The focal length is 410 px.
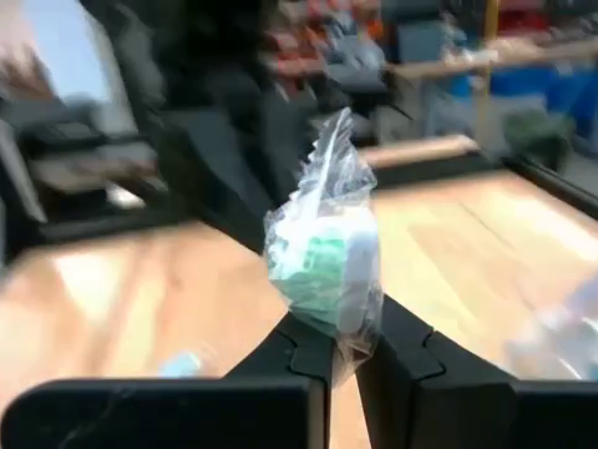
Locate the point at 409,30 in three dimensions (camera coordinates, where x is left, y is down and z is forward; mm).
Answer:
(-541, -951, 1971)

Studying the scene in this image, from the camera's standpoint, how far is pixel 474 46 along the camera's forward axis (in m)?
2.390

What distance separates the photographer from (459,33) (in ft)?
7.802

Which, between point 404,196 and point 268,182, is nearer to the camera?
point 268,182

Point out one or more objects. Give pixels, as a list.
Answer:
- clear wrapper [328, 255]

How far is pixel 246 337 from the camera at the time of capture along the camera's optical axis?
0.369 m

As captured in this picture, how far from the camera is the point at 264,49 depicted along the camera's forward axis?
0.667ft

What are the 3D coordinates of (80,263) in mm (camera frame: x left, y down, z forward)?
(289, 52, 530)

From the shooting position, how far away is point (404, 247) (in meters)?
0.472

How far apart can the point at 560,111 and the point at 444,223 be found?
3.049 metres

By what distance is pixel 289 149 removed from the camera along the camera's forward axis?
0.631 ft

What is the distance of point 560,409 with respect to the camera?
0.113ft

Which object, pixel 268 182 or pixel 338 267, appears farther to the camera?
pixel 268 182

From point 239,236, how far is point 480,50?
8.415 feet

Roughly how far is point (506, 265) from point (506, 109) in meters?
3.276

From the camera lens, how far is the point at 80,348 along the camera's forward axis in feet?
1.253

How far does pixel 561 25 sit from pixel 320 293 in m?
3.175
